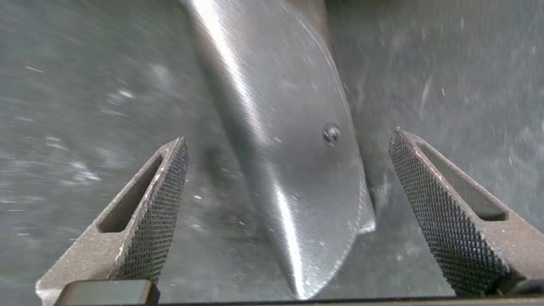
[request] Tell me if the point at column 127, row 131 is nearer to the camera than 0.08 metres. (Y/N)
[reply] N.
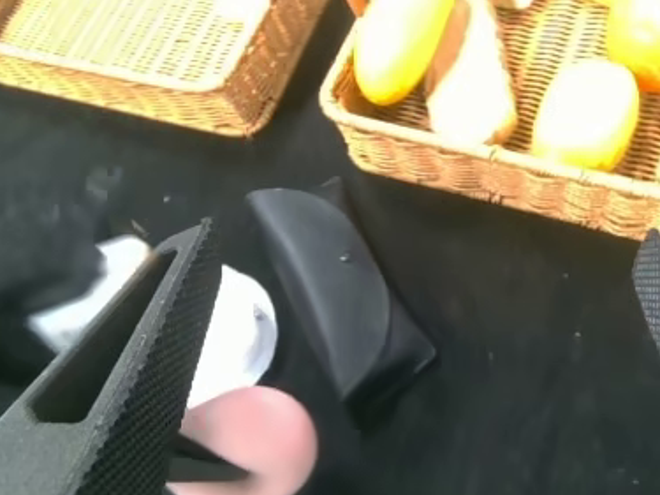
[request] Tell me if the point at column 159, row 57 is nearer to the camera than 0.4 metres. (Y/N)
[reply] N.
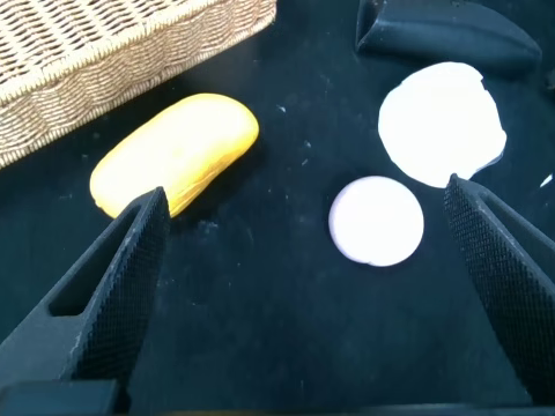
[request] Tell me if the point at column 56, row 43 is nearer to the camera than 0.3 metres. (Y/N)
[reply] Y.
